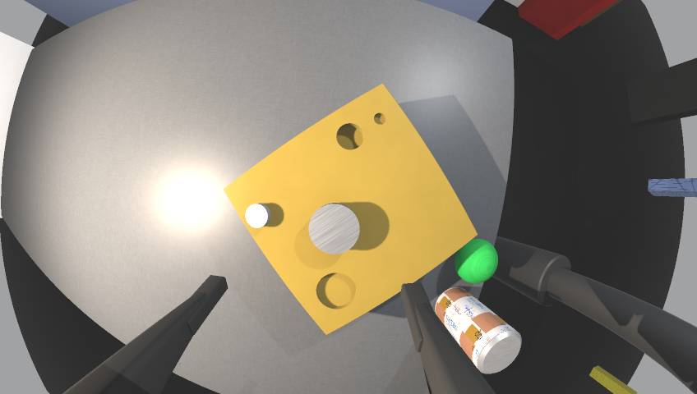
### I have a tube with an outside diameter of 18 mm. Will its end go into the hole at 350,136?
Yes

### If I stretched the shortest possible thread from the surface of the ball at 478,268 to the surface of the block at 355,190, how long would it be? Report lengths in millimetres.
About 25 mm

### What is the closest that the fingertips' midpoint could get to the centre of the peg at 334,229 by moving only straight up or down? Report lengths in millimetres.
About 17 mm

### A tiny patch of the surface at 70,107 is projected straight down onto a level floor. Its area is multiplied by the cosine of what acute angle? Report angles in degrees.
About 0 deg

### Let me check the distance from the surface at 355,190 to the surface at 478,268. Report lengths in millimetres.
About 169 mm

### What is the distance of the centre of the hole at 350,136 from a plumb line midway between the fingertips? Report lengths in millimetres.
About 98 mm

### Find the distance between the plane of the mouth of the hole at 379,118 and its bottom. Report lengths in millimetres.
About 5 mm

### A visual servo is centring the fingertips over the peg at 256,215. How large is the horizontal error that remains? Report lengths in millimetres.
About 65 mm

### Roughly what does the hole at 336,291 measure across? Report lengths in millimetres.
About 38 mm

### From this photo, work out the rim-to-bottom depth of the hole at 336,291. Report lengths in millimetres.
About 6 mm

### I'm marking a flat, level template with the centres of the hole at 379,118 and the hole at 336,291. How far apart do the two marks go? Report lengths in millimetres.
About 166 mm

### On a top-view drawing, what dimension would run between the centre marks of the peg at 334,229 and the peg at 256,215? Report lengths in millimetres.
About 70 mm

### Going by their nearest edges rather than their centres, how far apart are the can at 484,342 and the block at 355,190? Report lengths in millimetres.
About 75 mm

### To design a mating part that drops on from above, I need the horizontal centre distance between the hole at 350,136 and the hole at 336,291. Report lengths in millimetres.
About 145 mm

